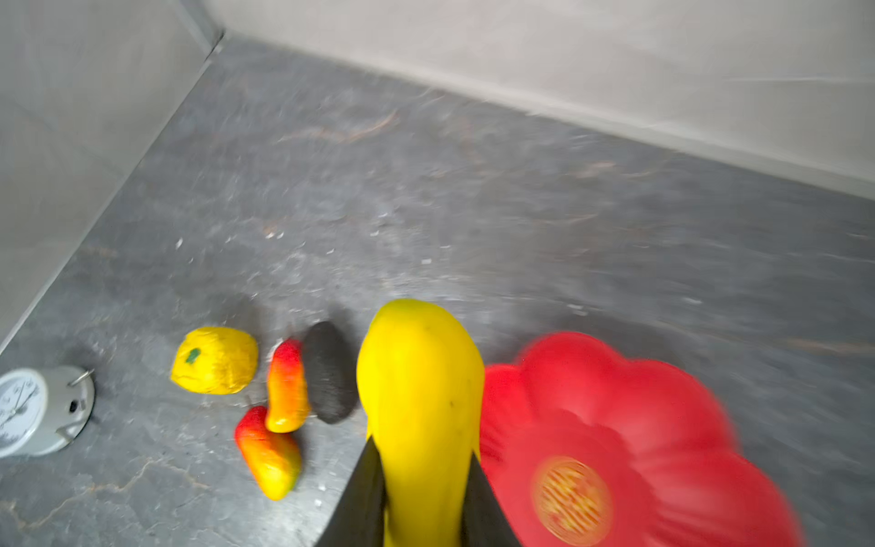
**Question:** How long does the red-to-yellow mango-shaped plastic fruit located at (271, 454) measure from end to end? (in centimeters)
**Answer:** 8.0

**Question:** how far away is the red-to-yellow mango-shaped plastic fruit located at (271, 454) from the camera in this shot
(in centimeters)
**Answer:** 28.7

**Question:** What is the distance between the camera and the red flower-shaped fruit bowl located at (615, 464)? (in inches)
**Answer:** 10.7

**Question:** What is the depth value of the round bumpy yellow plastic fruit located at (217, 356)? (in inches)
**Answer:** 11.5

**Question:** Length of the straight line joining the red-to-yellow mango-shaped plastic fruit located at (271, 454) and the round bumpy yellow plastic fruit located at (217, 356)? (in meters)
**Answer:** 0.101

